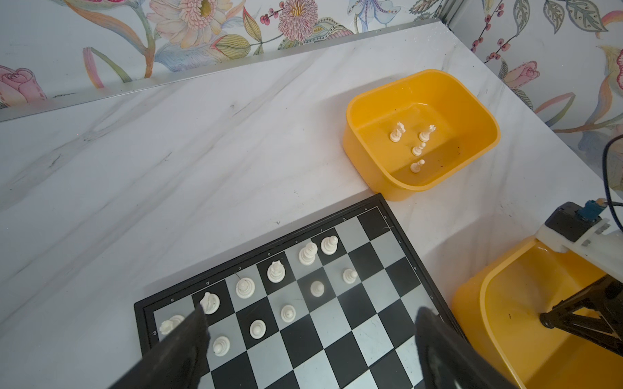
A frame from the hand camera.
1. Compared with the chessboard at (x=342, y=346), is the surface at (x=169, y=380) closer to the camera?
Yes
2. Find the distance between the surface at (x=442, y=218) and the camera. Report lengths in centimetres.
About 36.1 cm
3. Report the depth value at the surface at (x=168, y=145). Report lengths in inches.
About 13.2 in
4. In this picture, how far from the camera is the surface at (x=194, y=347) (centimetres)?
About 8.5 cm
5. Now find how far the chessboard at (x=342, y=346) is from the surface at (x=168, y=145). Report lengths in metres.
About 0.336 m
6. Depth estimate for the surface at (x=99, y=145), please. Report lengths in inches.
About 12.5 in
